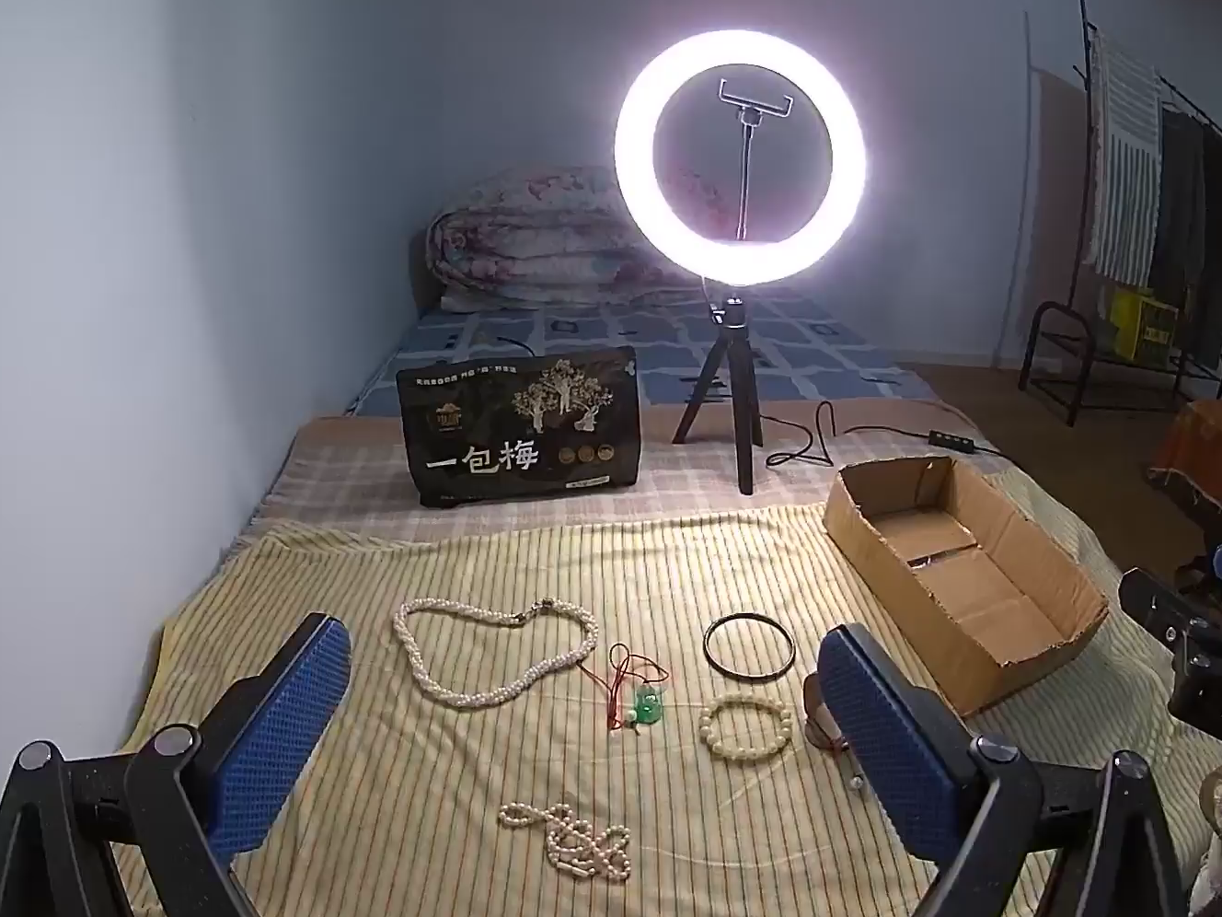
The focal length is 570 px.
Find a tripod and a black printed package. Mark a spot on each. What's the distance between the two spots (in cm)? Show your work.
Tripod: at (732, 347), depth ~ 57.8 cm
Black printed package: at (553, 423), depth ~ 56.6 cm
Gap in the image plane ~ 20.4 cm
Depth gap = 57.8 - 56.6 = 1.2 cm
Total distance = sqrt(gap in the image plane**2 + depth gap**2) = sqrt(20.4**2 + 1.2**2) = 20.4 cm
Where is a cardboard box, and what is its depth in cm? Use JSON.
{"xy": [982, 593], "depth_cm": 41.2}
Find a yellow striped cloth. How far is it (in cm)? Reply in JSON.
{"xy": [772, 884], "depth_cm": 23.9}
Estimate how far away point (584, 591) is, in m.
0.464
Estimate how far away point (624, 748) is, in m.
0.332
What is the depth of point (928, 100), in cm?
143.3
